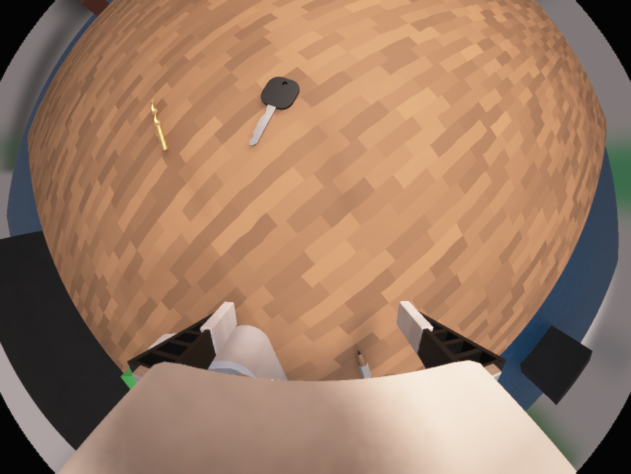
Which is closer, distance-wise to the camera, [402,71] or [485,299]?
[402,71]

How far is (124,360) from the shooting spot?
172 millimetres

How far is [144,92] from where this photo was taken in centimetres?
12.9

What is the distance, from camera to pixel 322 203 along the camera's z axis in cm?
14.6

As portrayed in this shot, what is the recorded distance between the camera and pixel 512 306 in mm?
161

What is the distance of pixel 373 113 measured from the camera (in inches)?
5.36

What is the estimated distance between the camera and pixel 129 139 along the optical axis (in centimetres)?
13.6

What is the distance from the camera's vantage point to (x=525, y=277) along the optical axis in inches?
6.14

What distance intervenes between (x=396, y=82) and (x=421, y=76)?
26mm

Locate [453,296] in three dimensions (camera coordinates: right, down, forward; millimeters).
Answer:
(118, 51, 157)

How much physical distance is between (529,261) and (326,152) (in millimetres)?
238

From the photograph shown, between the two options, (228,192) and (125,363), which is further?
(125,363)

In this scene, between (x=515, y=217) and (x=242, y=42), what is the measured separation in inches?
11.48

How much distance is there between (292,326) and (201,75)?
0.718ft

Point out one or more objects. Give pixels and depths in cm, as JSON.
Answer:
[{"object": "key", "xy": [275, 101], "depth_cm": 13.2}]

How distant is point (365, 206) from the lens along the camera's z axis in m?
0.146

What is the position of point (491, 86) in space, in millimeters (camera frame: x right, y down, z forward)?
(173, -147, 128)
